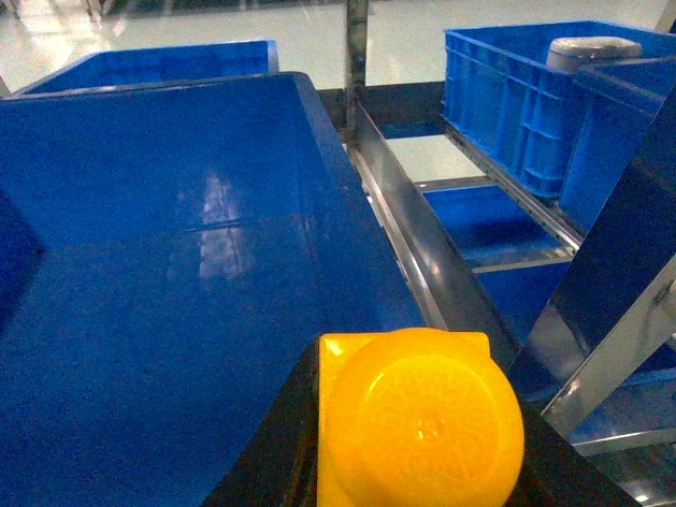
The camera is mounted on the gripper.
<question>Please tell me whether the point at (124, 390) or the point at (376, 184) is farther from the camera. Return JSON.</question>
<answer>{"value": "point at (376, 184)"}</answer>
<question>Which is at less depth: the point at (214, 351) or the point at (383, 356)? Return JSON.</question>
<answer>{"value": "point at (383, 356)"}</answer>
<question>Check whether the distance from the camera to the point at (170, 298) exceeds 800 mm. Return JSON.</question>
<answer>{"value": false}</answer>
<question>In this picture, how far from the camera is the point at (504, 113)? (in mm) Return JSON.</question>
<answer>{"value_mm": 649}</answer>
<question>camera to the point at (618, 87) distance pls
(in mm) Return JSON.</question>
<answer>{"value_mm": 414}</answer>
